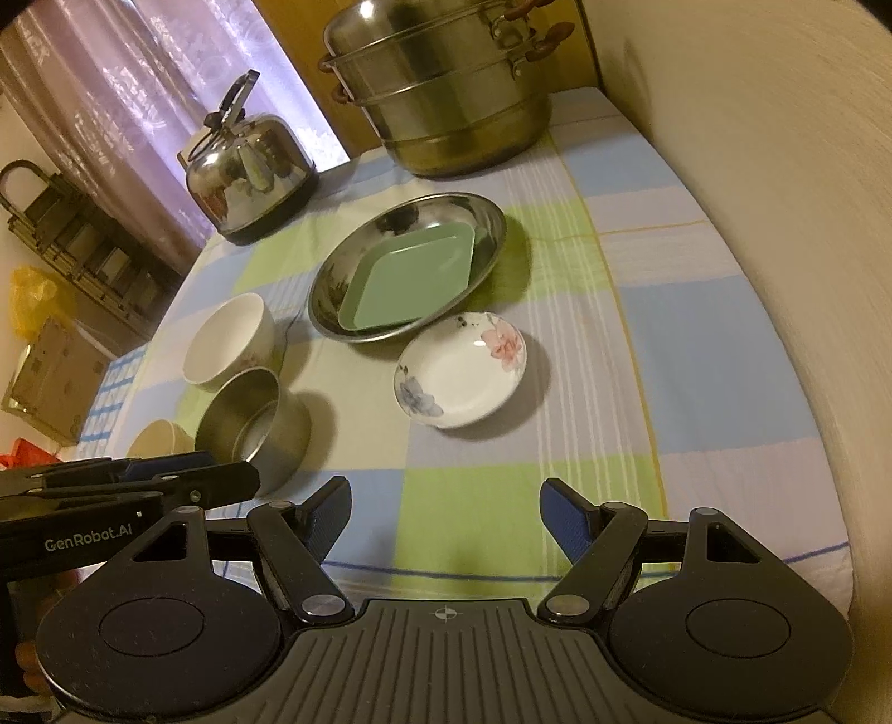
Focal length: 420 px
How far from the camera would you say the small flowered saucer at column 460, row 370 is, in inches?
The camera is 12.8 in from the small flowered saucer at column 460, row 370.
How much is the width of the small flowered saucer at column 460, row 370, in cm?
It's about 10.4 cm across.
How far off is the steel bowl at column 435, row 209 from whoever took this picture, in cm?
It's about 42.9 cm away.
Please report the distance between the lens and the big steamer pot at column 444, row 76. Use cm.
It's about 37.7 cm away.
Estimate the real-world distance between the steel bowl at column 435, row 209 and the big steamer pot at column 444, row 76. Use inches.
Estimated: 6.5 in.
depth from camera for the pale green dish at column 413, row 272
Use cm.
Roughly 41.7 cm.
